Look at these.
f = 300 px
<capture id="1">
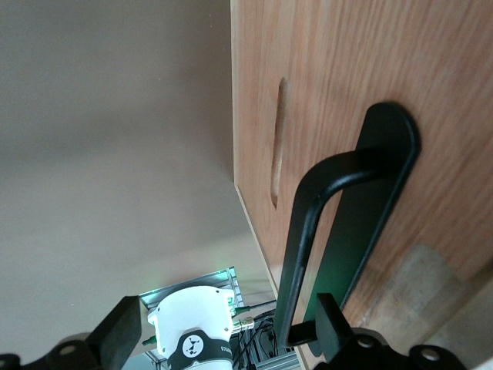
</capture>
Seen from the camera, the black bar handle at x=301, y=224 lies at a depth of 0.127 m.
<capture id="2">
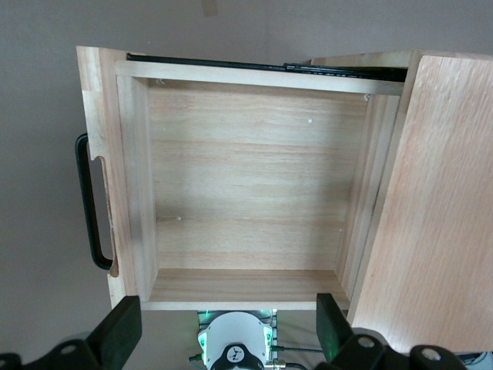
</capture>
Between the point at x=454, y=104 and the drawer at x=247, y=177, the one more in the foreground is the point at x=454, y=104.
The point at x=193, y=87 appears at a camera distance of 0.340 m.
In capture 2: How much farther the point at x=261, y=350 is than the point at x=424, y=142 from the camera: 0.444 m.
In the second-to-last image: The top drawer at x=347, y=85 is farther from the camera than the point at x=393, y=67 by 0.030 m.
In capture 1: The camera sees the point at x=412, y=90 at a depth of 0.102 m.
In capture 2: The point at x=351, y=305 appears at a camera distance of 0.344 m.
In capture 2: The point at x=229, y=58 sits 0.523 m from the camera.
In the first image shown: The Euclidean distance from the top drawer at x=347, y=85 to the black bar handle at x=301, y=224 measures 0.068 m.
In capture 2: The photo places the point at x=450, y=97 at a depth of 0.245 m.
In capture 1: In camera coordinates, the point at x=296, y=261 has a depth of 0.143 m.
